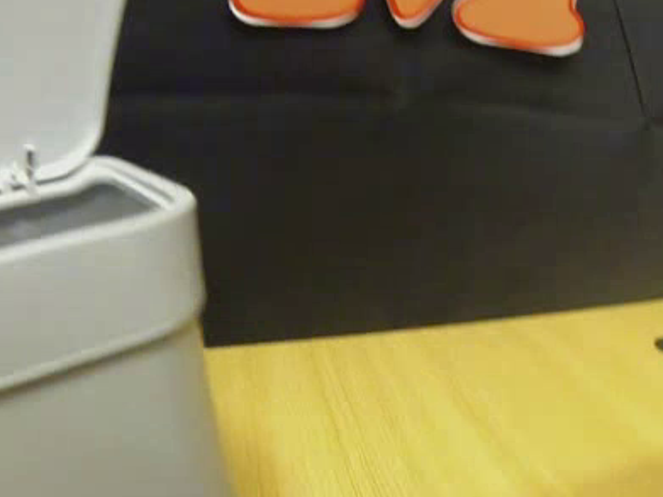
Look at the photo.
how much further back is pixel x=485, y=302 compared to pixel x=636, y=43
0.158 m
